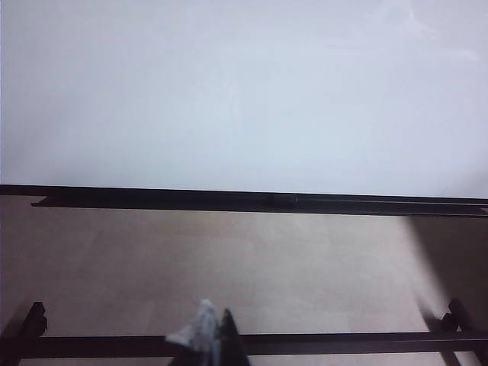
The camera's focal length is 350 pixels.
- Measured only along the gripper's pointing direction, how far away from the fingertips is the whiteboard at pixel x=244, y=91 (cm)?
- Roughly 32.7 cm
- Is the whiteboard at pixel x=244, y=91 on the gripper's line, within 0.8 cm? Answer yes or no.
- No
